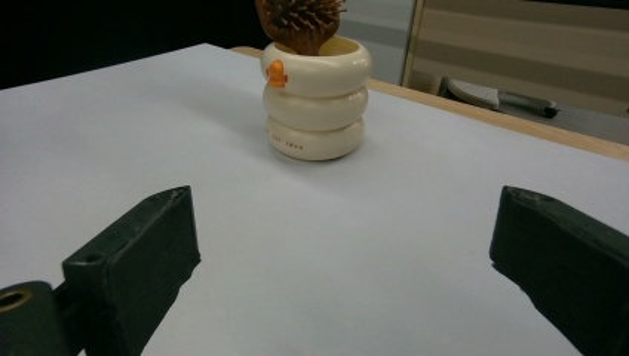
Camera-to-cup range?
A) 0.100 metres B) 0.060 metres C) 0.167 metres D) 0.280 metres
D

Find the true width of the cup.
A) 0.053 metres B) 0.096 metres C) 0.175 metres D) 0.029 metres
B

